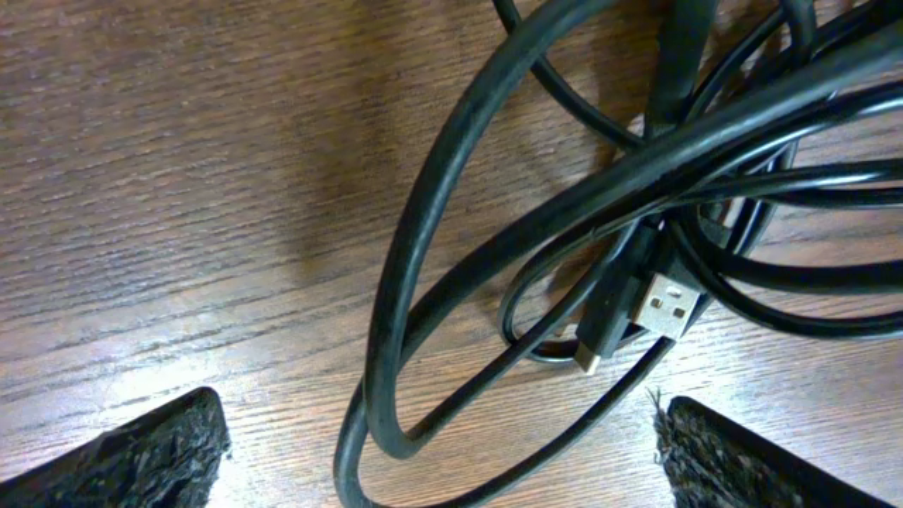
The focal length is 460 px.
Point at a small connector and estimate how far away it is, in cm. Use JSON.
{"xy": [663, 311], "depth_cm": 11.1}
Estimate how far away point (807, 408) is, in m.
0.15
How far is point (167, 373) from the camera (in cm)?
12.0
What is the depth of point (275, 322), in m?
0.12
